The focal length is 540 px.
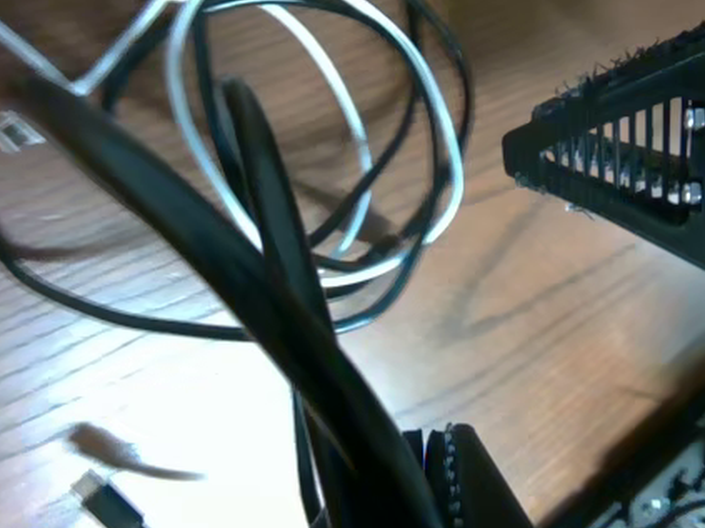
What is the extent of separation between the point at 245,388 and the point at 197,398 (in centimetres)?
1.9

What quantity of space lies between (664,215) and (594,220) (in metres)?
0.148

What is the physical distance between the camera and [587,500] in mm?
331

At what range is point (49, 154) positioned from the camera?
0.187 meters

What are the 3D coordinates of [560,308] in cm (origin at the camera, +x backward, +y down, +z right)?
(-29.4, 2.5, 11.8)

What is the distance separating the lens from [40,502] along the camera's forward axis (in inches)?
8.16

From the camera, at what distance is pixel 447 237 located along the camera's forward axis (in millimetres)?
254

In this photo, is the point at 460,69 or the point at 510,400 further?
the point at 510,400

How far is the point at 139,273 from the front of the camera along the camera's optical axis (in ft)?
0.671

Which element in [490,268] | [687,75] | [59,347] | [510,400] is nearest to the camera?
[687,75]

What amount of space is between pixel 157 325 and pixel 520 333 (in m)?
0.180

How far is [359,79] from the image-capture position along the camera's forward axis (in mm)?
222

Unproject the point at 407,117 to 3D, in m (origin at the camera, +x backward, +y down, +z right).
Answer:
(-0.234, -0.064, 0.024)

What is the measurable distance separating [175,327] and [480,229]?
14.3 centimetres

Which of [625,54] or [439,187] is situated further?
[625,54]

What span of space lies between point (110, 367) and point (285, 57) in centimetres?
13.1

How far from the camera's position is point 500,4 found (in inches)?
9.49

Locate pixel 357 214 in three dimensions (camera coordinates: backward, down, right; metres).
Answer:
(-0.233, -0.021, 0.003)

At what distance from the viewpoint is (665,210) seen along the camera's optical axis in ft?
0.498

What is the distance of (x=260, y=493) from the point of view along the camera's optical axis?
241 mm

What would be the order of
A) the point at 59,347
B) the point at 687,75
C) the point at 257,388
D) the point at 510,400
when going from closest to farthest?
1. the point at 687,75
2. the point at 59,347
3. the point at 257,388
4. the point at 510,400

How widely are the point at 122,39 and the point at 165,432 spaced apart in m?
0.142

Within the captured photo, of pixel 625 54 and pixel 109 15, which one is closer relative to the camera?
pixel 109 15
